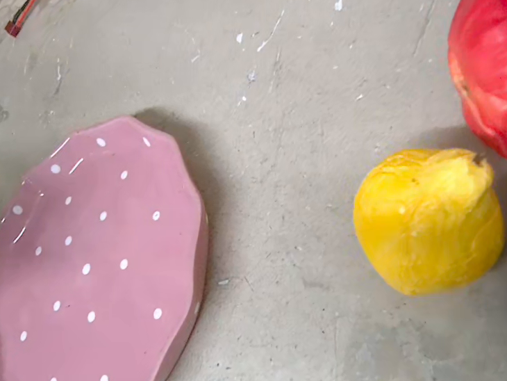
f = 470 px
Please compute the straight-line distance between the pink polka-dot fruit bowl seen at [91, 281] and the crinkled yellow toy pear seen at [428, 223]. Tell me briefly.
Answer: Looks like 0.219 meters.
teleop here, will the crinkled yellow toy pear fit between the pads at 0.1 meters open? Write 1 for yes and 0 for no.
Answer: 1
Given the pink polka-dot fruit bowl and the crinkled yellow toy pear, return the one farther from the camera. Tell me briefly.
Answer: The pink polka-dot fruit bowl is more distant.
